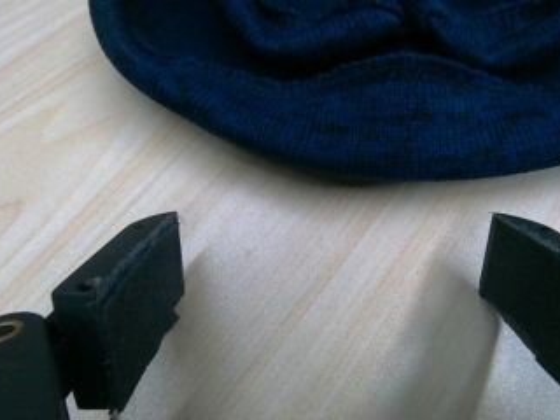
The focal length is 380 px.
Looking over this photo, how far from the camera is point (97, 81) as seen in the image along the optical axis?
156 millimetres

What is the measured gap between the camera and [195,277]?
11.9 centimetres

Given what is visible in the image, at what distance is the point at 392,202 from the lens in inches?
5.02

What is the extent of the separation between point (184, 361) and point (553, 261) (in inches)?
3.73

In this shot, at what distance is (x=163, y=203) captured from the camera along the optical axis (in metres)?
0.131

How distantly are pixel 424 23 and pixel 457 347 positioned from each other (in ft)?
0.320

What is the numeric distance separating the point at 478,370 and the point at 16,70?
0.658 ft

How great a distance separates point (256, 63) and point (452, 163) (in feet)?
0.237

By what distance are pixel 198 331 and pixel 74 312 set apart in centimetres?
5.4

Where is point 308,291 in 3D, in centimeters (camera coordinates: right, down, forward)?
(0.9, 2.5, 11.6)

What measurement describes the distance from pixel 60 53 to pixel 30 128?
0.127 ft

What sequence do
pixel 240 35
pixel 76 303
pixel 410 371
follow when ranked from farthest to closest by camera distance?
pixel 240 35 > pixel 410 371 > pixel 76 303

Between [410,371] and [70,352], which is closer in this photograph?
[70,352]

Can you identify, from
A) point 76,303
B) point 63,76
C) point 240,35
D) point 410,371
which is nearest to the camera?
point 76,303

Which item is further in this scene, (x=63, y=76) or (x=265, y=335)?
(x=63, y=76)

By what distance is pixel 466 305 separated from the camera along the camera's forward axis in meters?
0.112

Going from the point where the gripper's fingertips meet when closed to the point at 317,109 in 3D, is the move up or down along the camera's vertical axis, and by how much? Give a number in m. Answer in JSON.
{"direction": "up", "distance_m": 0.038}

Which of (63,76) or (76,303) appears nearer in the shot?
(76,303)

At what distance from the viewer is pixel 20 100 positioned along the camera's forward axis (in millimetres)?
153

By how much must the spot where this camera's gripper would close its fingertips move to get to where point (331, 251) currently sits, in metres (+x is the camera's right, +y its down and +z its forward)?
(0.001, 0.006, 0.008)

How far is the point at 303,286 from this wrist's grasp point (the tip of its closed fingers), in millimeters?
18

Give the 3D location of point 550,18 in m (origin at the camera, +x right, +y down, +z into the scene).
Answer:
(0.088, -0.062, 0.118)

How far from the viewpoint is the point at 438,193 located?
0.420ft

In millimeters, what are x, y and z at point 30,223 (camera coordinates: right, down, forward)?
(-83, 4, 130)

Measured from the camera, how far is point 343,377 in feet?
0.345

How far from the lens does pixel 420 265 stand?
11.8 cm

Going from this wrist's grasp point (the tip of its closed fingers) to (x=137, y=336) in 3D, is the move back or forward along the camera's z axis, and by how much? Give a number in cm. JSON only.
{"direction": "back", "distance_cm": 4.0}
